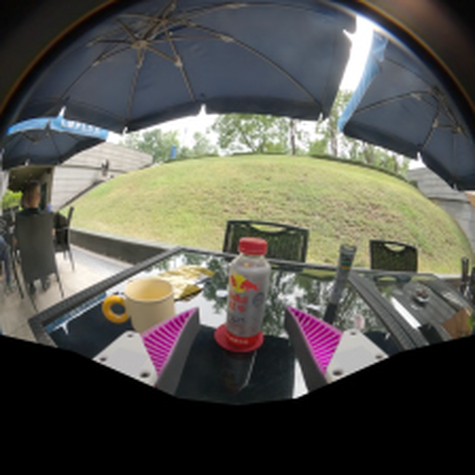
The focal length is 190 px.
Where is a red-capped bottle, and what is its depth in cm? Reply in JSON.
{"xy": [249, 274], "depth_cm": 23.8}
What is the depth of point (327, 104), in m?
1.173
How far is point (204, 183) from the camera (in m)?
4.066
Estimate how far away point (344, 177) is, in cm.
392.6
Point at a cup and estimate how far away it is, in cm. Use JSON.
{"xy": [147, 302], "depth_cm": 24.3}
